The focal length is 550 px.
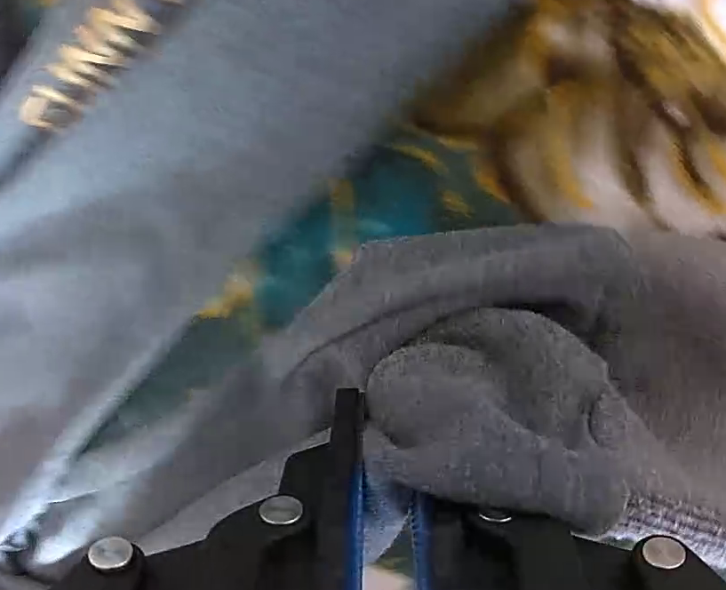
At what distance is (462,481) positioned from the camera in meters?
0.09

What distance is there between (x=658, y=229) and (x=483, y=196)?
0.172 ft

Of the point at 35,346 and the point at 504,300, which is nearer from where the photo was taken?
the point at 504,300

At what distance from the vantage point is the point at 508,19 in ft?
0.46

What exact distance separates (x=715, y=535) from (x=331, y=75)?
6.64 inches

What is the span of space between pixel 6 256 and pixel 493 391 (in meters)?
0.27

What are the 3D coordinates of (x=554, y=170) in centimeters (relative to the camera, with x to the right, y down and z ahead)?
(5.4, -3.5, 14.6)

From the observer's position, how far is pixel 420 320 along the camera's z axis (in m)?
0.13

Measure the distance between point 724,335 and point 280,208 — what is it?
0.15 metres

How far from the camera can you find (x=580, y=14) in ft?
0.43

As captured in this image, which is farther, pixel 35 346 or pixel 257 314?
pixel 35 346

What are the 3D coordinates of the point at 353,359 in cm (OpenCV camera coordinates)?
(-0.2, 1.5, 12.9)

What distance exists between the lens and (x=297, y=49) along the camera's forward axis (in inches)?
6.60

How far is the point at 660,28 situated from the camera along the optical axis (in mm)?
122

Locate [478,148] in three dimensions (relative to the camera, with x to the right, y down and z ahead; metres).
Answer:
(0.034, -0.043, 0.154)

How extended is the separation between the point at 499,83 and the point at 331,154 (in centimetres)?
6.0

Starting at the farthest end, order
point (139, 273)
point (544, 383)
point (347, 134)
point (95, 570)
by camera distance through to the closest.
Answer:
point (139, 273)
point (347, 134)
point (544, 383)
point (95, 570)

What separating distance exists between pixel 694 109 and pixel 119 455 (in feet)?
0.92

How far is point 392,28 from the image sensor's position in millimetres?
155

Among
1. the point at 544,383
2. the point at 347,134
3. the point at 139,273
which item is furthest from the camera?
the point at 139,273

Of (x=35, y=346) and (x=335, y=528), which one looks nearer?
(x=335, y=528)

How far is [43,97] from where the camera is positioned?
8.51 inches

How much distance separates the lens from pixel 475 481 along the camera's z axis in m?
0.09
